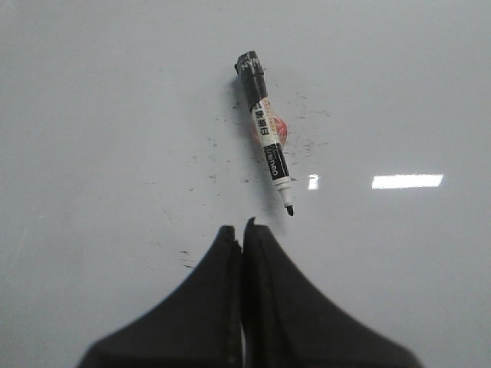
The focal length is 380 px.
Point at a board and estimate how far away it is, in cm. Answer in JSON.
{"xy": [91, 115], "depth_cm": 34.6}
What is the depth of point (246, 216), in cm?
32.5
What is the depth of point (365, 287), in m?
0.311
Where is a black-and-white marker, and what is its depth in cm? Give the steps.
Position in the image: (267, 132)
Edges: (244, 54), (291, 197)
Apparent span = sqrt((291 - 244)**2 + (197 - 54)**2) = 151 px
Actual span ~ 12.1 cm
Distance = focal length * actual span / apparent span = 380 * 12.1 / 151 = 30.5 cm
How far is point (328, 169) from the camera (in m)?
0.322
